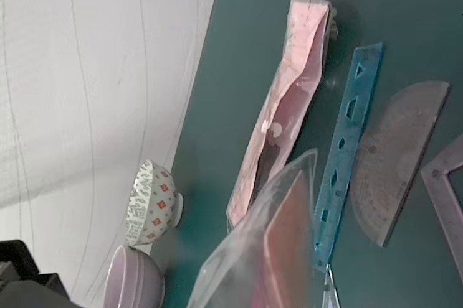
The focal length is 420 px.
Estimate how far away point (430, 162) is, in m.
0.244
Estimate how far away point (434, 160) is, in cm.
24.2
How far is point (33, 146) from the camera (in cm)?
61.5
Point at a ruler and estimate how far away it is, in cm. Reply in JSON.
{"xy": [366, 58], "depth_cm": 31.2}
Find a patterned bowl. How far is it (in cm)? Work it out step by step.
Pixel: (154, 206)
Opposite edges: (147, 243), (163, 168)
Apparent size = sqrt((163 - 147)^2 + (243 - 168)^2) = 77 px
Real size: about 9.8 cm
Distance from the camera = focal length * real size / apparent size = 420 * 9.8 / 77 = 53.5 cm
